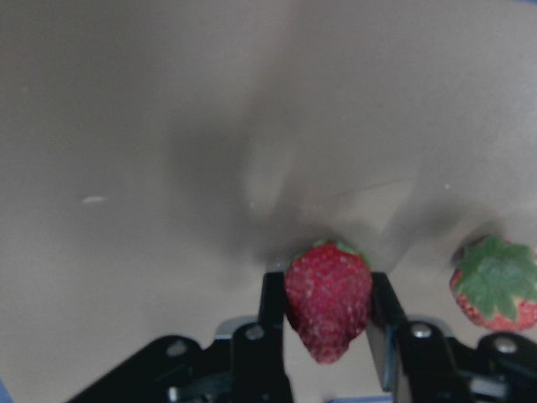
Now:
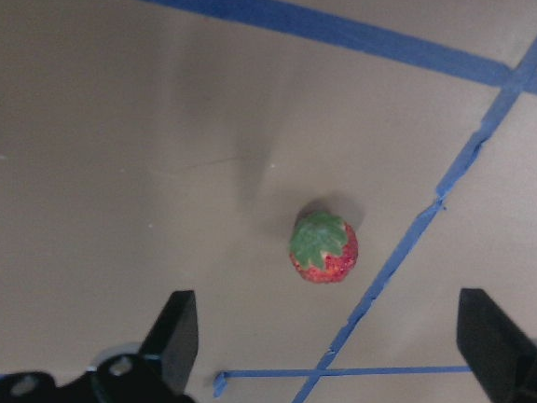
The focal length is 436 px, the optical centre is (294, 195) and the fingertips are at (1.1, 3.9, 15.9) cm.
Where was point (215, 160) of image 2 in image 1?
[373, 184]
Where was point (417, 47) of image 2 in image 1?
out of view
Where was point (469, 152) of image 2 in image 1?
out of view
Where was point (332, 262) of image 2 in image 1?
[527, 310]
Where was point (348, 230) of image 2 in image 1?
out of view
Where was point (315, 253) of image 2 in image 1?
[504, 299]
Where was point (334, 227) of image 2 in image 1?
[527, 263]
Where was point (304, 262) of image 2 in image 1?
[488, 310]
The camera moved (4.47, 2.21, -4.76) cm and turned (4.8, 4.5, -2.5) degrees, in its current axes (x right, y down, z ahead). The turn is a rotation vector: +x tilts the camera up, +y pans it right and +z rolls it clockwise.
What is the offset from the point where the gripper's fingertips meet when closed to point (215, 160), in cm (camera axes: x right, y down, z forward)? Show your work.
In image 1: (373, 184)
Lens distortion: small
Without the rotation = (373, 184) rotated by (-4.8, -4.5, 2.5) degrees = (338, 223)
Parallax in x = 338 - 215 = 123 px
Pixels from centre = 338 - 294 = 44 px
Depth = (focal length * move right - pixels from centre * move ahead) / parallax = (436 * 4.47 - 44 * (-4.76)) / 123 = (1948.92 - (-209.44)) / 123 = 2158.36 / 123 = 17.5 cm
Right of the camera = (x - centre x) * depth / focal length = (215 - 294) * 17.5 / 436 = -3.2 cm
Down from the camera = (y - centre y) * depth / focal length = (160 - 195) * 17.5 / 436 = -1.4 cm
From the fingertips = (right, down, depth) - fingertips = (-3.2, -1.4, 17.5) - (1.1, 3.9, 15.9) = (-4.3, -5.3, 1.6) cm
Would the fingertips close on that exact spot? no
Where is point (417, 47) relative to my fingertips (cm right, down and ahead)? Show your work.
In image 1: out of view, so can't triangulate
Depth ≈ 15.7 cm
Right of the camera = (x - centre x) * depth / focal length = (417 - 294) * 15.7 / 436 = 4.4 cm
Down from the camera = (y - centre y) * depth / focal length = (47 - 195) * 15.7 / 436 = -5.3 cm
From the fingertips = (right, down, depth) - fingertips = (4.4, -5.3, 15.7) - (1.1, 3.9, 15.9) = (3.3, -9.2, -0.2) cm
Would the fingertips close on that exact spot? no
